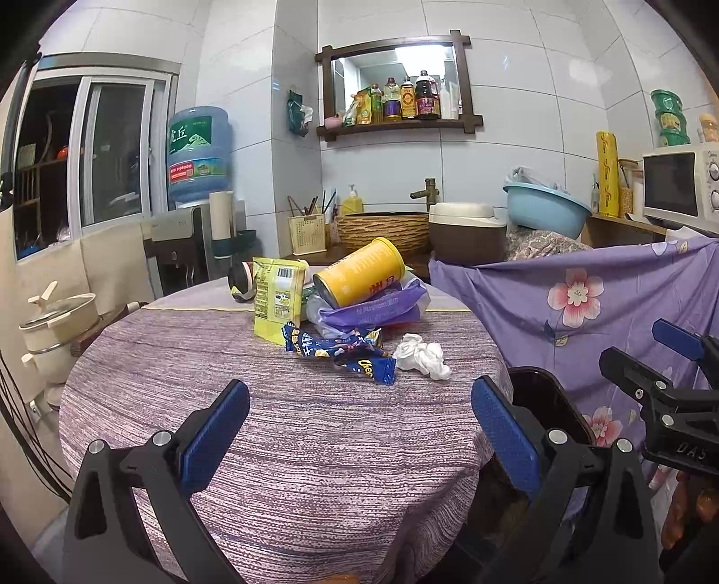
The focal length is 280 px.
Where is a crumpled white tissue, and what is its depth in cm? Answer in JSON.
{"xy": [423, 357], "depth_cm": 29.7}
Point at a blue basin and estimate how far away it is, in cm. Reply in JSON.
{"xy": [546, 209], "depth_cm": 68.9}
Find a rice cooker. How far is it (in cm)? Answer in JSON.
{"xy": [468, 234], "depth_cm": 71.1}
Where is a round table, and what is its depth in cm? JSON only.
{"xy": [279, 449], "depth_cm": 21.3}
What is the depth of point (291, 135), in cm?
98.6
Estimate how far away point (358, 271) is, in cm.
35.5
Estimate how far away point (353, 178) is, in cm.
123.3
